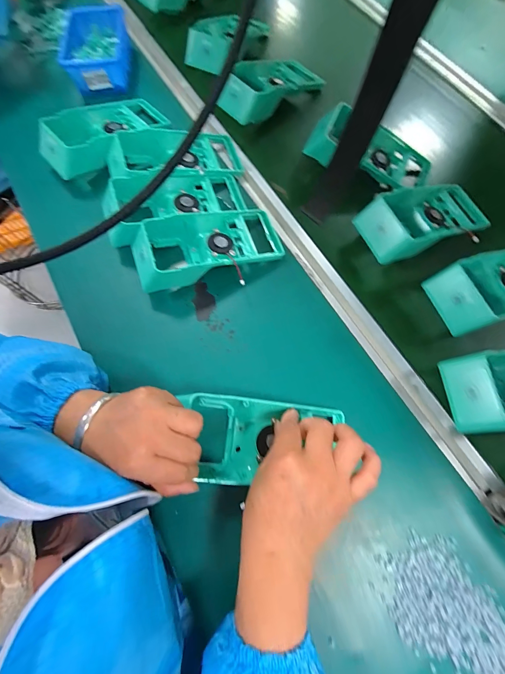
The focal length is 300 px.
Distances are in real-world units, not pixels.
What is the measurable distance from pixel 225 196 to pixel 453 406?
411 mm

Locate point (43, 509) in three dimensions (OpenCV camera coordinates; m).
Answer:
(-0.131, 0.108, 0.188)

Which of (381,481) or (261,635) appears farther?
(381,481)

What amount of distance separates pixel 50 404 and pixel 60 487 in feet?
0.303

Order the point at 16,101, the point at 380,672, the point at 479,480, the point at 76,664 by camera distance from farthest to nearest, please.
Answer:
the point at 16,101 → the point at 479,480 → the point at 380,672 → the point at 76,664

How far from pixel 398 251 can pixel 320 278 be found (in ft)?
0.338

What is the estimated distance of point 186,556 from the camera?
30.5cm

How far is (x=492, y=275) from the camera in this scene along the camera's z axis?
1.259ft

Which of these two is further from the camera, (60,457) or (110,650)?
(60,457)

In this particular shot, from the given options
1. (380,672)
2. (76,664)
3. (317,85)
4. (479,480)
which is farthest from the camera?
(317,85)

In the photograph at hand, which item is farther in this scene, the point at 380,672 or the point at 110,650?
the point at 380,672

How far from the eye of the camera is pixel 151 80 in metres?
0.506

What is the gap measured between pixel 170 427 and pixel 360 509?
0.220 meters

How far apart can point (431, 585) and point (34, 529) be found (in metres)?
0.349

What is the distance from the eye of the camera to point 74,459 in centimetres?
22.5

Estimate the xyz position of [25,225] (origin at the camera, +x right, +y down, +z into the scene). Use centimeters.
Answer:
(-89.9, -44.0, 118.8)

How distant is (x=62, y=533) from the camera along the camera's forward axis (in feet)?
0.686

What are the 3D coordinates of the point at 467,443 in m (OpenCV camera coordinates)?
(0.246, 0.122, 0.343)

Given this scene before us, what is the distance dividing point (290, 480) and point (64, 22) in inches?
34.02

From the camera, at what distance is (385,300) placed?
1.299ft

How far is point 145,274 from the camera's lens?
1.195ft

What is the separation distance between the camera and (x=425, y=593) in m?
0.288

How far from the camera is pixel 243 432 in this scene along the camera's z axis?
33.0cm
